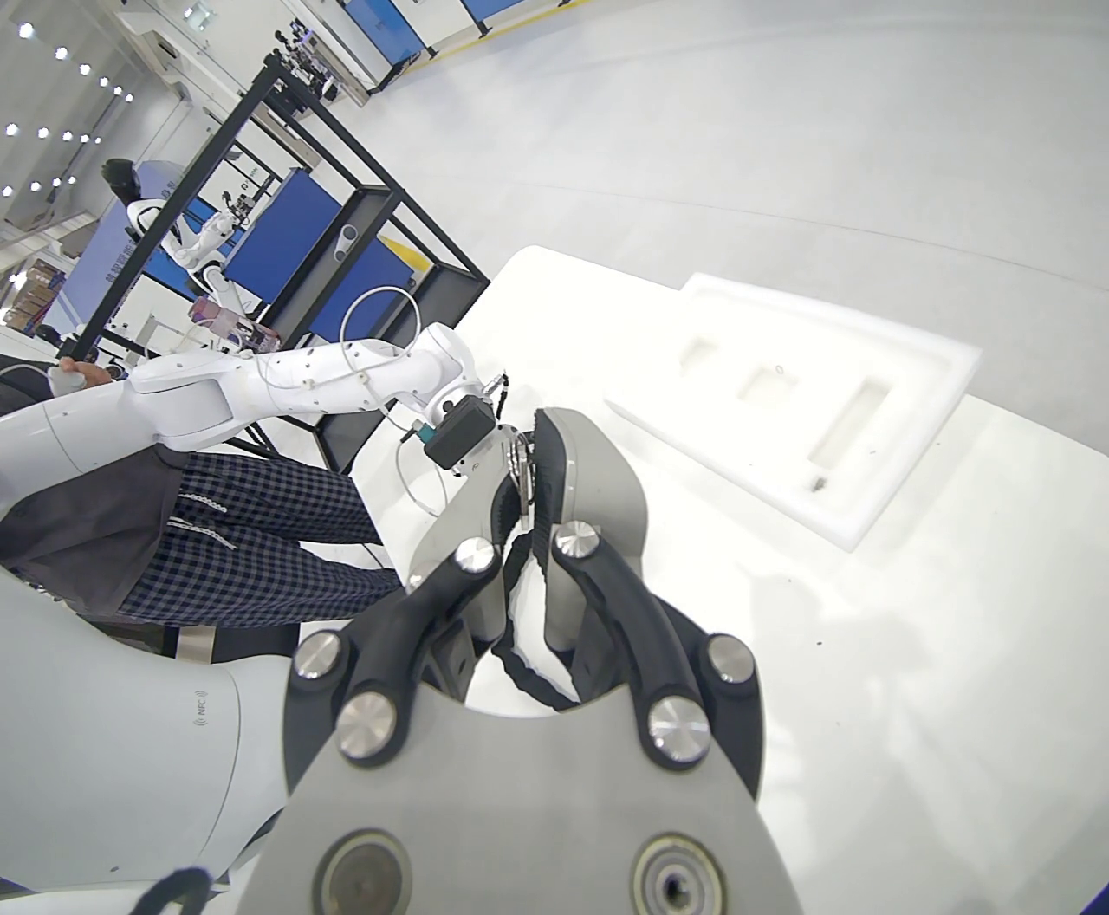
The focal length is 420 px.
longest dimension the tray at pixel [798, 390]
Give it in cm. 30 cm end to end.
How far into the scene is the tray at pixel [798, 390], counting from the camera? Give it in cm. Approximately 40 cm.
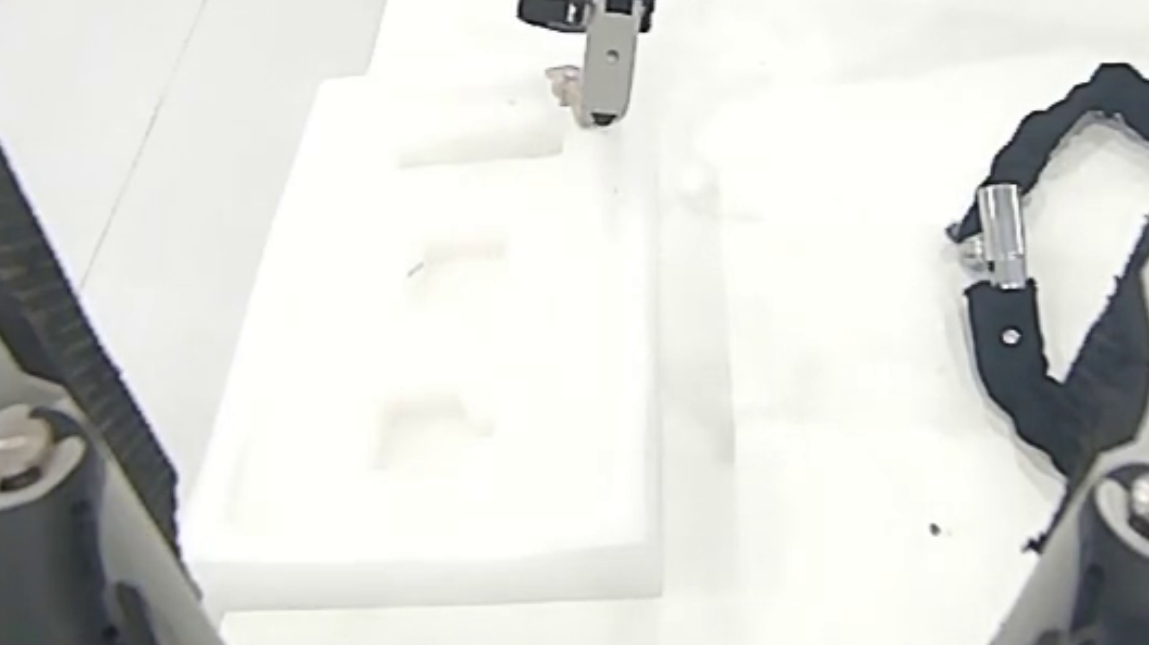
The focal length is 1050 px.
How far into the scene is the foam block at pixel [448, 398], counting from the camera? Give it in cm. Approximately 47 cm.
